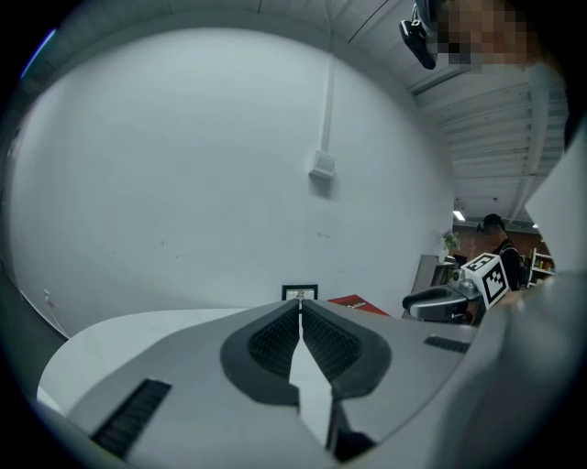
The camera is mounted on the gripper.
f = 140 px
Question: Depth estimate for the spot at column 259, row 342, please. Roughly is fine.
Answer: The depth of the spot at column 259, row 342 is 6 centimetres.

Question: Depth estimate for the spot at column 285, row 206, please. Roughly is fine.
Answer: The depth of the spot at column 285, row 206 is 49 centimetres.

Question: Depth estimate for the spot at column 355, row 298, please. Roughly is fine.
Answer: The depth of the spot at column 355, row 298 is 55 centimetres.

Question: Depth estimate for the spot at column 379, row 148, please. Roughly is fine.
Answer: The depth of the spot at column 379, row 148 is 61 centimetres.

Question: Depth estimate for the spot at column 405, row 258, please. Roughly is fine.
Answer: The depth of the spot at column 405, row 258 is 78 centimetres.

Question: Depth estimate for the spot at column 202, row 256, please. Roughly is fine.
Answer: The depth of the spot at column 202, row 256 is 41 centimetres.

